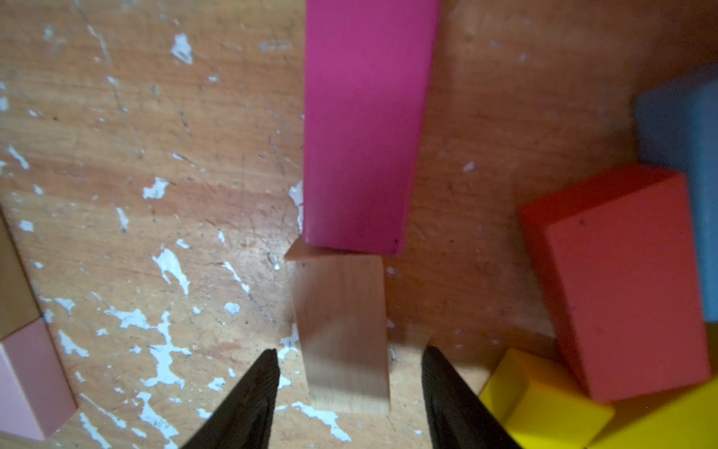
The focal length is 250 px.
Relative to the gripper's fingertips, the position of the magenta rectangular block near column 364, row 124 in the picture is higher.
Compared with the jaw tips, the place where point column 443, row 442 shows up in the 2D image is lower.
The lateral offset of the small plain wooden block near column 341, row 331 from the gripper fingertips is 0.4 cm left.
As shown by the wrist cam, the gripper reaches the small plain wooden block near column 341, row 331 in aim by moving up.
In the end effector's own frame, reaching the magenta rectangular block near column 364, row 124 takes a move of 0.3 cm right, 8.0 cm up and 0.1 cm forward.
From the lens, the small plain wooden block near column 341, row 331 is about 8.1 cm away.
